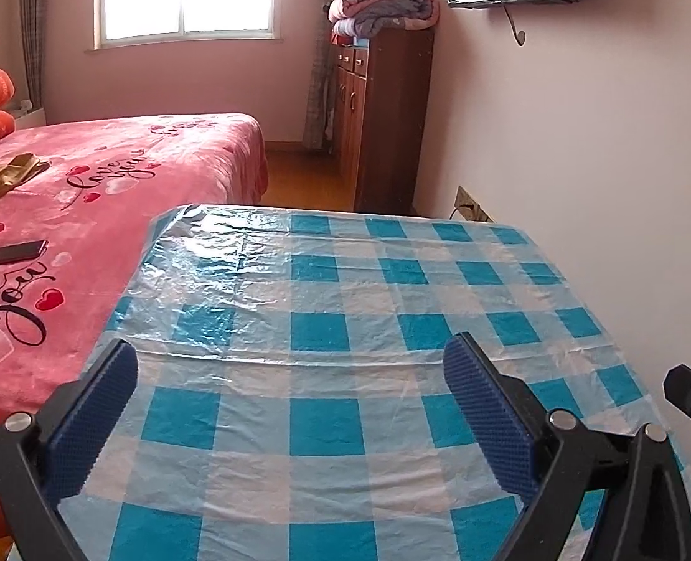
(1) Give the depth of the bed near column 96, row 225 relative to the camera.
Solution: 26.6 inches
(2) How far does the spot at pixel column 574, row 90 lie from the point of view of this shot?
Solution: 28.1 inches
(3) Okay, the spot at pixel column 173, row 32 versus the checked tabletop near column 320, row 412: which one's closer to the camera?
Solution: The checked tabletop near column 320, row 412
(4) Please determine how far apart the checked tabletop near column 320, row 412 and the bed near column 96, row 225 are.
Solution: 26.1 inches
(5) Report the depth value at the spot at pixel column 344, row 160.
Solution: 84.8 inches
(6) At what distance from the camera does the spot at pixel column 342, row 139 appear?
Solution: 86.4 inches
